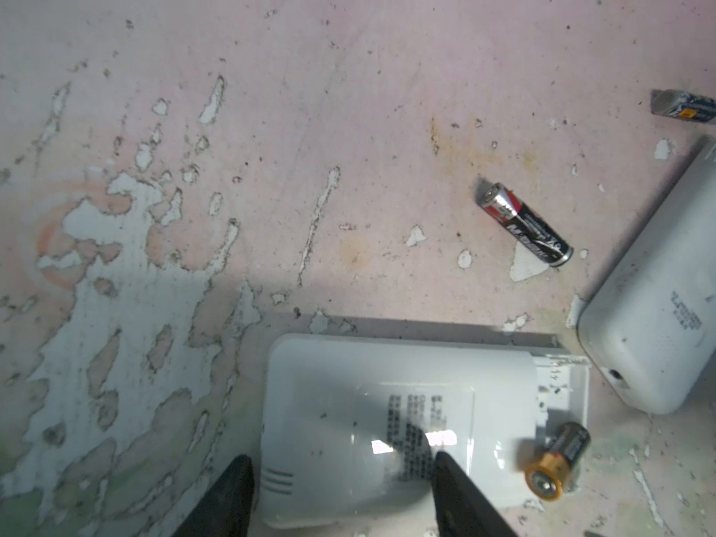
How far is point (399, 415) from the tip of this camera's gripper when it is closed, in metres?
0.03

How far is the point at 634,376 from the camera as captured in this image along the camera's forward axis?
12.8cm

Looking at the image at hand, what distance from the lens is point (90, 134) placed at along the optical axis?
89 mm

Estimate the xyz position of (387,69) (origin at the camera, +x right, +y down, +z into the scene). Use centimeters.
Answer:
(1.0, -7.1, 12.3)

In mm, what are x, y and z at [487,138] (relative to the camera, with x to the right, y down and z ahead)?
(54, -50, 135)

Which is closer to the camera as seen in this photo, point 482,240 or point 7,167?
point 7,167

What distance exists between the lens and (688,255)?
0.464 feet

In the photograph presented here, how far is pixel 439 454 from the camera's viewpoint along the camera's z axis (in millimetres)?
88

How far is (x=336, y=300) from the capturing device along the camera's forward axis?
0.11 m

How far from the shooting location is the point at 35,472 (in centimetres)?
7.5

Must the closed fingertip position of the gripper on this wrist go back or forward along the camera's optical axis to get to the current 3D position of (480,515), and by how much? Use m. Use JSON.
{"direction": "back", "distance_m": 0.025}

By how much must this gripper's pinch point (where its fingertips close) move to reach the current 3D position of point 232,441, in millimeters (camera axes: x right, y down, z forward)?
(-34, -5, 3)

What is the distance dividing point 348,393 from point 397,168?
0.262ft

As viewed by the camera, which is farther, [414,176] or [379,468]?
[414,176]

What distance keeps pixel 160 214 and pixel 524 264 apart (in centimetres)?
14.1

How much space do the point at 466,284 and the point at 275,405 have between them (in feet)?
0.28

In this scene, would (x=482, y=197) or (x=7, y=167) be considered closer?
(x=7, y=167)

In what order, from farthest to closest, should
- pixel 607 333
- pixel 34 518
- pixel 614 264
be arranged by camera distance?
pixel 614 264 → pixel 607 333 → pixel 34 518

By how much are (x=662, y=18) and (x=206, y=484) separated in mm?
285

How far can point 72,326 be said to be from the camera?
8.2cm

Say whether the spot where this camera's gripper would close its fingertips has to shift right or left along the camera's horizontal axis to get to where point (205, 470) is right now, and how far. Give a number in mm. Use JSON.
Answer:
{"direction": "left", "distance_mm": 42}

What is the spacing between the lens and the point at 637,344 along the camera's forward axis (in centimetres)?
12.8

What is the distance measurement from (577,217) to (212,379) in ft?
0.54

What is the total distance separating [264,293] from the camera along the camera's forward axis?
3.94 inches

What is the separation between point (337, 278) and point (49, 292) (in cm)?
8.6

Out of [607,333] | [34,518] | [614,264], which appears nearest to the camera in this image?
[34,518]

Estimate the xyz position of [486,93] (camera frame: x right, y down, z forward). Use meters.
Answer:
(0.053, -0.068, 0.137)
